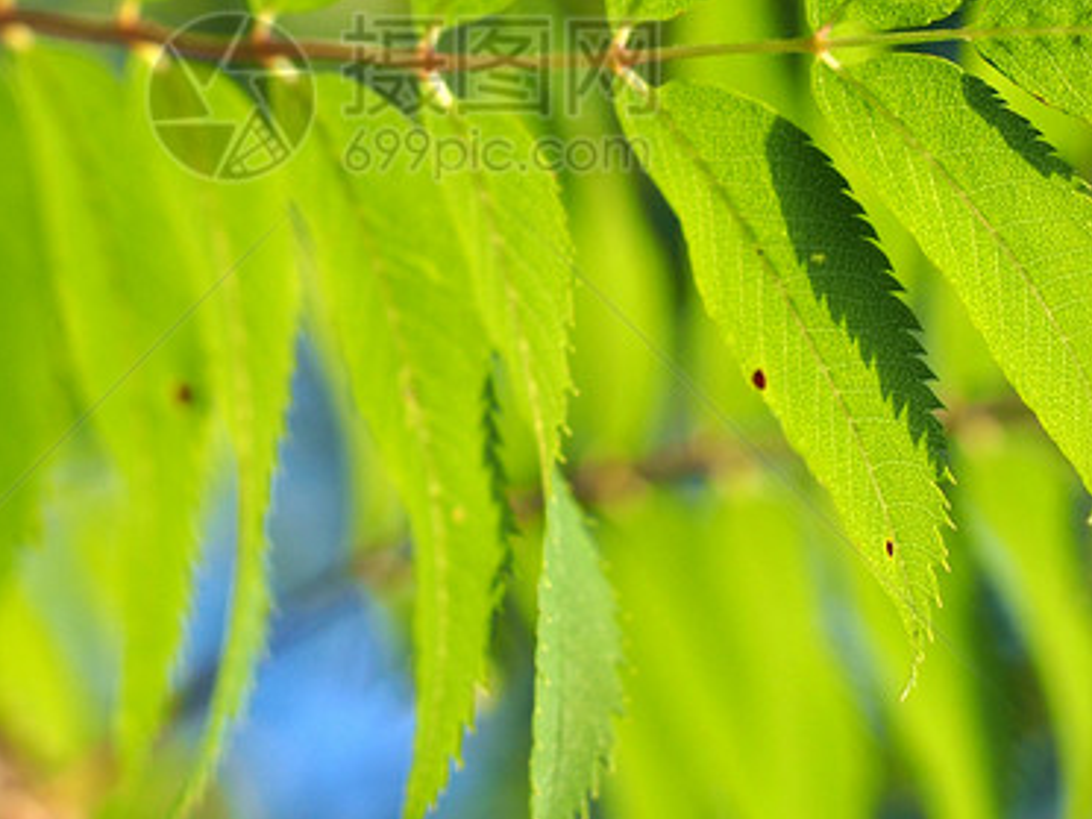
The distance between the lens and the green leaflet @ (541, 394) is 5.5 inches.
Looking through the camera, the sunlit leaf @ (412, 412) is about 5.8 inches away.
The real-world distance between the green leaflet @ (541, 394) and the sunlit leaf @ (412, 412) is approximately 0.4 inches.
